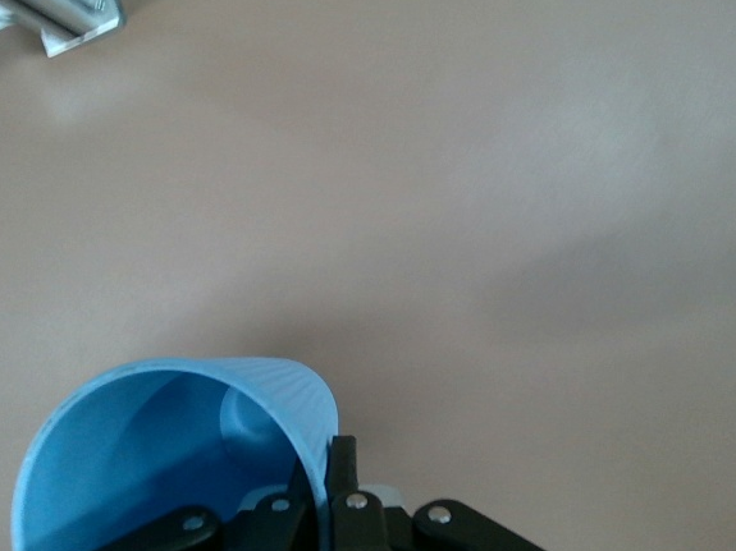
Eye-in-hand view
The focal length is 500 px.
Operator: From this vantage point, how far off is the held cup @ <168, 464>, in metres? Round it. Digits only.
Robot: 0.19
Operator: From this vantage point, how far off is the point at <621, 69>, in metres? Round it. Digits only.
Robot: 0.40
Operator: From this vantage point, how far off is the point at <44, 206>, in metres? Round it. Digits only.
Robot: 0.48
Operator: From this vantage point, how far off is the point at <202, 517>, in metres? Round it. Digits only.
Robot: 0.11
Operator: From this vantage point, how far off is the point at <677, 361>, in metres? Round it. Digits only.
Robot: 0.41
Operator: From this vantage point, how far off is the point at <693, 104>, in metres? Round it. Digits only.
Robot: 0.40
